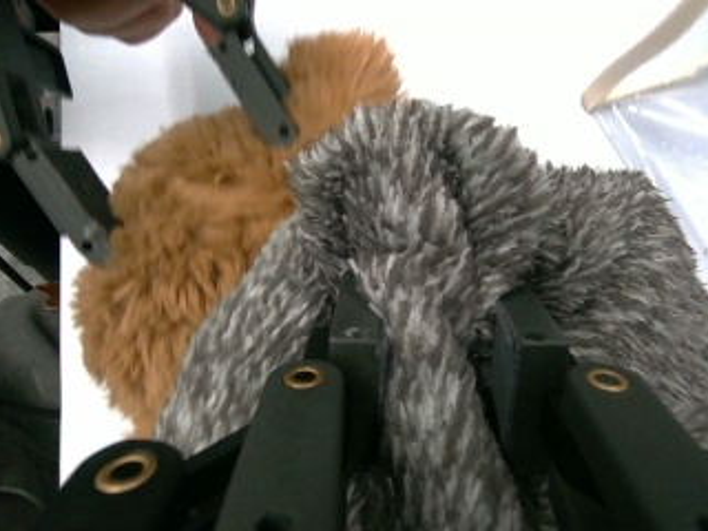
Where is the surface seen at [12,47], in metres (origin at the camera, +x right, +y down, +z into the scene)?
(-0.098, -0.063, 0.143)

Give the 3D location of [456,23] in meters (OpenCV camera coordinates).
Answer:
(0.064, -0.151, 0.295)

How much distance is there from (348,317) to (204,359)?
34mm

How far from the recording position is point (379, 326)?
0.077 meters

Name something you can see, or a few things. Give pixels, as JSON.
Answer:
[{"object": "brown toy", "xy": [189, 242]}]

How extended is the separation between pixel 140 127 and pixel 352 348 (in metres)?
0.278

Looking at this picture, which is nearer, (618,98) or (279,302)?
(279,302)

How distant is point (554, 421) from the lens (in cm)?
6.9

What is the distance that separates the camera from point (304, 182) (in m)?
0.095

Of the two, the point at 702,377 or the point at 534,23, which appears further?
the point at 534,23

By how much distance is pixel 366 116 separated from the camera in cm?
9.3

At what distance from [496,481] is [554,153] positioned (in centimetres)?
21.4

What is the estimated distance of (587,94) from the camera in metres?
0.247

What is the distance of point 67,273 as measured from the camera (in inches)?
10.23

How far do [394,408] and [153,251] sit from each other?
0.124m

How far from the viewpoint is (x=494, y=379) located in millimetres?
82

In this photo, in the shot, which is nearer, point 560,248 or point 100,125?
point 560,248

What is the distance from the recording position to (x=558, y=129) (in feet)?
0.816
